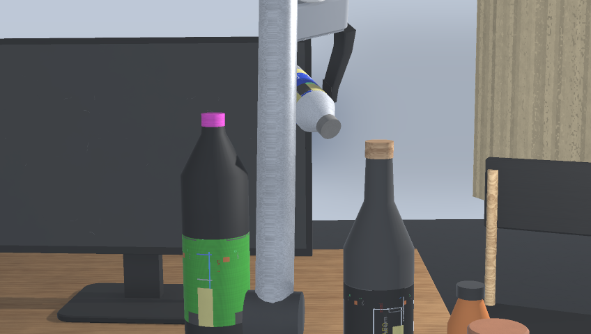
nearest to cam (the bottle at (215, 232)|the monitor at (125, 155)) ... the bottle
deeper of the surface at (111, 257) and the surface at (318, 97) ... the surface at (111, 257)
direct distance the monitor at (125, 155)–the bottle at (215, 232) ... 0.9 feet
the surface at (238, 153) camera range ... 4.3 feet
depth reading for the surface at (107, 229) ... 4.4 feet
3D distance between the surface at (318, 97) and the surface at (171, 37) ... 0.9 feet
